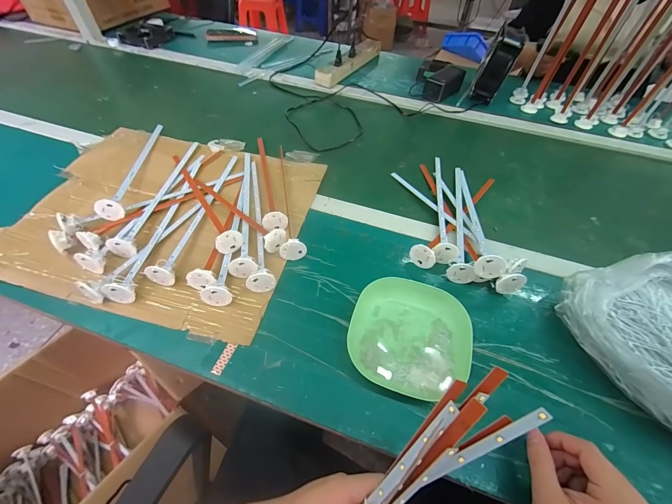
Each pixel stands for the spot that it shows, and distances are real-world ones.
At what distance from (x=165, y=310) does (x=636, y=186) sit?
908mm

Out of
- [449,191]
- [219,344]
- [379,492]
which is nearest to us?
[379,492]

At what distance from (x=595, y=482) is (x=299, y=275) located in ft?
1.195

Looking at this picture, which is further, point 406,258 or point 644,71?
point 644,71

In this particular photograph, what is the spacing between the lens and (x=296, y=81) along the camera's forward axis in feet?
2.779

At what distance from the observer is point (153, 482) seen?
0.423 metres

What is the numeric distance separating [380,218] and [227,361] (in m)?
0.321

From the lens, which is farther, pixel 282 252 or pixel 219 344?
pixel 282 252

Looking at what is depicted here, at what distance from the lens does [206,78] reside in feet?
2.722

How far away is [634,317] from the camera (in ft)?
1.125

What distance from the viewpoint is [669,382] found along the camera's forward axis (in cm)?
30.9

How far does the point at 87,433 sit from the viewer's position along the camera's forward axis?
933 mm

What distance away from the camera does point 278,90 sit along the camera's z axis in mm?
826

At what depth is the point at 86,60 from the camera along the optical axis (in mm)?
950

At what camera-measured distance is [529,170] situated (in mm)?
633

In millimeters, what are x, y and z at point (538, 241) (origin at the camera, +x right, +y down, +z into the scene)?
(339, -18, 508)

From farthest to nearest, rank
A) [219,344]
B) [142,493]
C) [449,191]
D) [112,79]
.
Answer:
[112,79], [449,191], [142,493], [219,344]

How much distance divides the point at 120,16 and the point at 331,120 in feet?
3.209

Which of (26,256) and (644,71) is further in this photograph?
(644,71)

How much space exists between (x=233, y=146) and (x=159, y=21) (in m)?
0.813

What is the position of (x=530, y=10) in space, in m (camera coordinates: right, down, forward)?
(0.644, -0.798, 1.000)

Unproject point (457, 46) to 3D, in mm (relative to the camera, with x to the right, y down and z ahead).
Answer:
(911, -1547, 2276)

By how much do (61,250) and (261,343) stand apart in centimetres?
32.7
